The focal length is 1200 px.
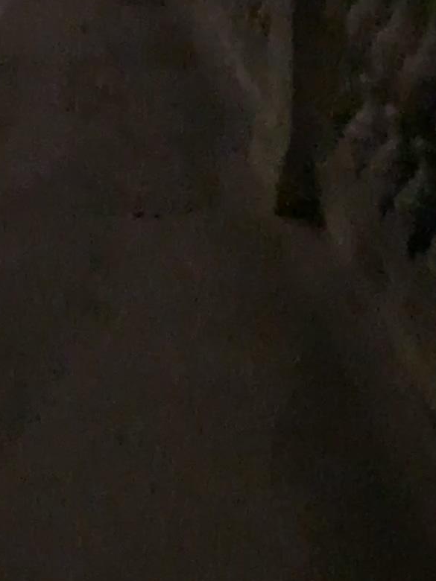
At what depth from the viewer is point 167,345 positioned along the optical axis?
2779 millimetres

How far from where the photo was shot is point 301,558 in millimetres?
2036

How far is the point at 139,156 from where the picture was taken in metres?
4.03

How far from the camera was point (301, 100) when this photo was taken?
3.40 metres

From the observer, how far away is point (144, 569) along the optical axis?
2022 mm

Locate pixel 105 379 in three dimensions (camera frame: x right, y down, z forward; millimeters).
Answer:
(-246, 196, 2637)

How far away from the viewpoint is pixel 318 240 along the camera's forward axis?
3.32 m

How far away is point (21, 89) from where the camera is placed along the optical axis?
473 centimetres

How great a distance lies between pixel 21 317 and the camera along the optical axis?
2.94 metres

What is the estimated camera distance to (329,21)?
3252 millimetres

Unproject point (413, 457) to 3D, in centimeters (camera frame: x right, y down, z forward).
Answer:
(38, 33, 231)
